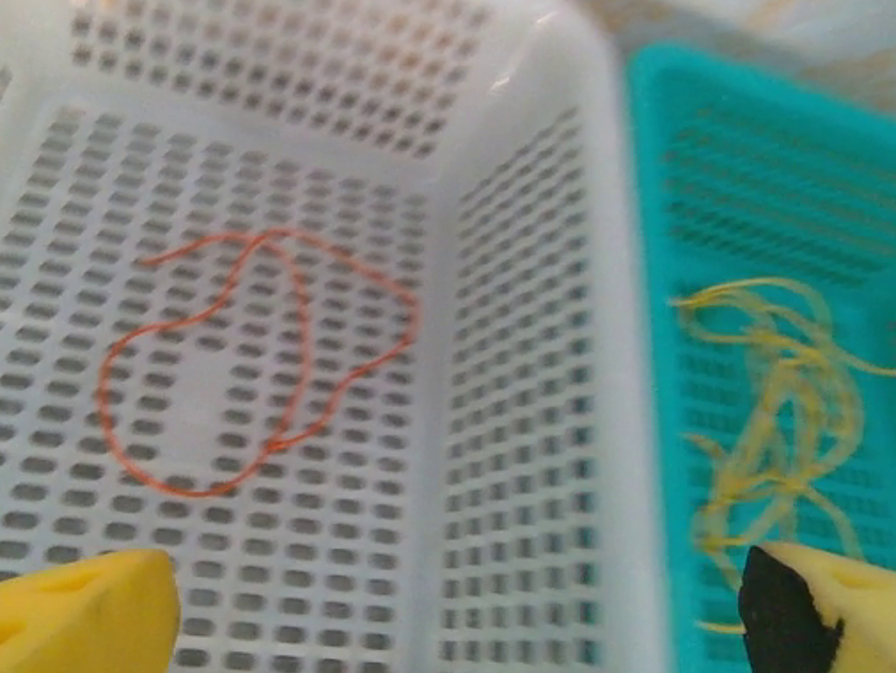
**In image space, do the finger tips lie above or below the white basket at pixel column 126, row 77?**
below

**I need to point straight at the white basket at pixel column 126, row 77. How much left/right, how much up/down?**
left by 145 millimeters, then up by 36 millimeters

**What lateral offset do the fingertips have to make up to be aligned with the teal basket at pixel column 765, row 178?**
right by 158 millimeters

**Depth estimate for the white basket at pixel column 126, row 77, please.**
roughly 306 millimeters

